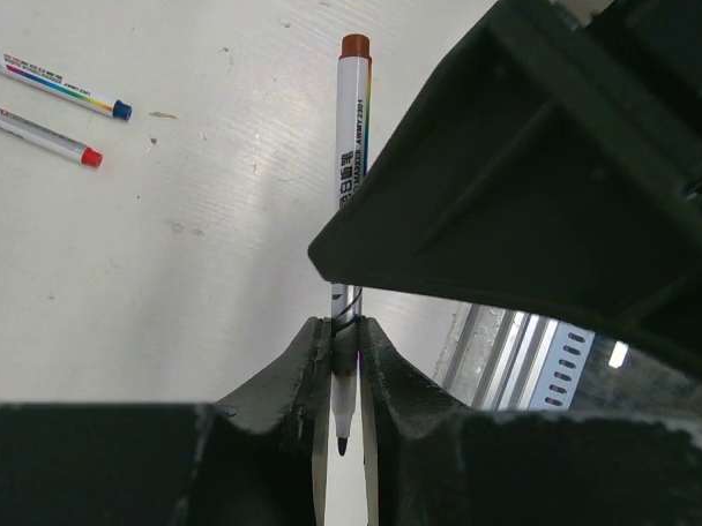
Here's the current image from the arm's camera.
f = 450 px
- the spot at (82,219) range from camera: 26.4 cm
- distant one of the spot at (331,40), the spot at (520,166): the spot at (331,40)
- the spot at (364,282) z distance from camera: 12.6 cm
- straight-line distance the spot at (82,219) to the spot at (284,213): 12.0 cm
